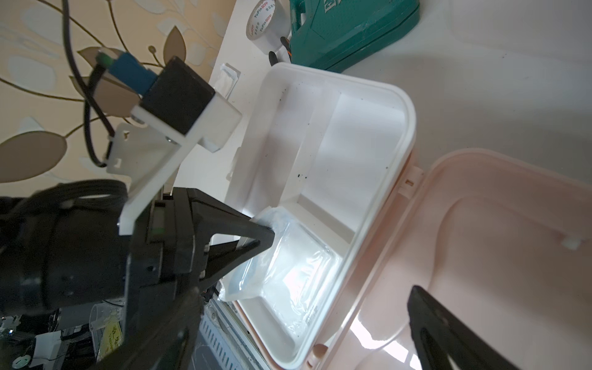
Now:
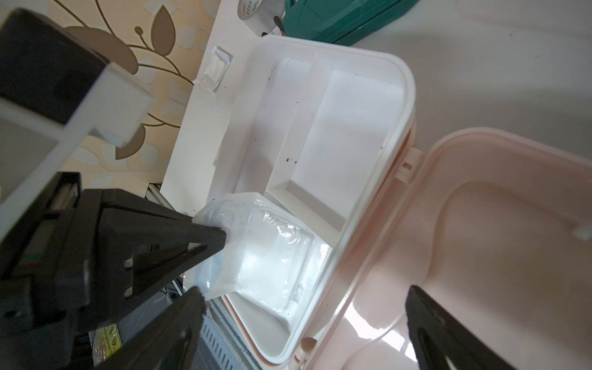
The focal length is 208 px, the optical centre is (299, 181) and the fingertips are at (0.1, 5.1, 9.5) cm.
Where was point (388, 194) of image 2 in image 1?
[392, 208]
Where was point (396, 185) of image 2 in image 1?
[399, 200]
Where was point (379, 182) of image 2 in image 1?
[384, 197]
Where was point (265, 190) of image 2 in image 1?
[278, 203]
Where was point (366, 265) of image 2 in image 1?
[371, 276]
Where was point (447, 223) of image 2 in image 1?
[448, 233]
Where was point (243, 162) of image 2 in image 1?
[254, 177]
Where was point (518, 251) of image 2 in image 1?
[513, 261]
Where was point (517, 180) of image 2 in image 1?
[511, 195]
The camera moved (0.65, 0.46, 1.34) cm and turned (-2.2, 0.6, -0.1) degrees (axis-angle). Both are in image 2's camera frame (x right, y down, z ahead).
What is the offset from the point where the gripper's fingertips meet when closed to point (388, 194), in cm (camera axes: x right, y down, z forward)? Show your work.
Match in image 1: (392, 208)
Lens distortion: small
Without the rotation = (392, 208) rotated by (2.2, -0.6, 0.1) degrees = (389, 200)
Shift in y = 200 − 194 = 6 px, too small to triangulate
Estimated depth ≈ 13.4 cm
Right of the camera = (x − centre x) × depth ÷ focal length = (388 − 299) × 13.4 ÷ 208 = 5.7 cm
Down from the camera = (y − centre y) × depth ÷ focal length = (194 − 181) × 13.4 ÷ 208 = 0.8 cm
From the fingertips = (right, down, depth) − fingertips = (5.7, 0.8, 13.4) − (0.1, 5.1, 9.5) = (5.6, -4.3, 3.9) cm
Would closing now pinch that exact spot? no
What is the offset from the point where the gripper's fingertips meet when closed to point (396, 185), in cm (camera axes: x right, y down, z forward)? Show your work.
Match in image 1: (399, 200)
Lens distortion: small
Without the rotation = (399, 200) rotated by (2.2, -0.6, 0.1) degrees = (396, 192)
Shift in y = 192 − 185 = 7 px, too small to triangulate
Estimated depth ≈ 13.2 cm
Right of the camera = (x − centre x) × depth ÷ focal length = (396 − 299) × 13.2 ÷ 208 = 6.2 cm
Down from the camera = (y − centre y) × depth ÷ focal length = (185 − 181) × 13.2 ÷ 208 = 0.3 cm
From the fingertips = (right, down, depth) − fingertips = (6.2, 0.3, 13.2) − (0.1, 5.1, 9.5) = (6.1, -4.8, 3.7) cm
Would closing now pinch that exact spot? no
